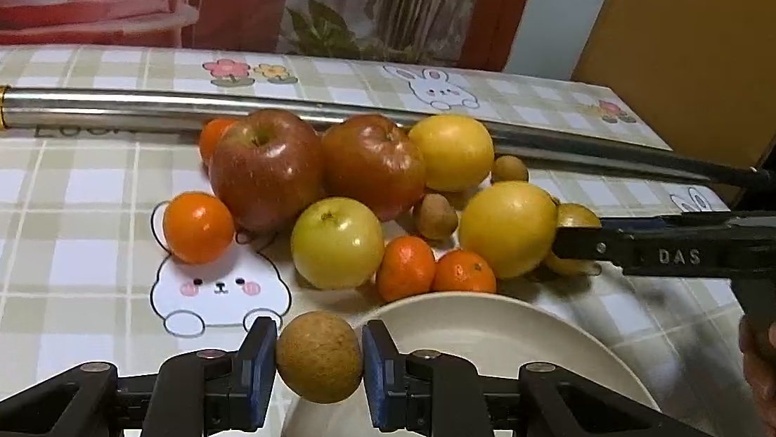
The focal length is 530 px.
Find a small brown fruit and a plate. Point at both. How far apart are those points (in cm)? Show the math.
Small brown fruit: at (319, 358), depth ≈ 13.5 cm
Plate: at (523, 328), depth ≈ 25.0 cm
Gap across the image ≈ 10.8 cm
Depth gap = 25.0 − 13.5 = 11.5 cm
Total distance = √(gap across the image² + depth gap²) = √(10.8² + 11.5²) = 15.8 cm
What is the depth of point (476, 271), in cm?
26.5
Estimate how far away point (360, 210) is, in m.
0.26
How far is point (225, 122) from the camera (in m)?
0.32
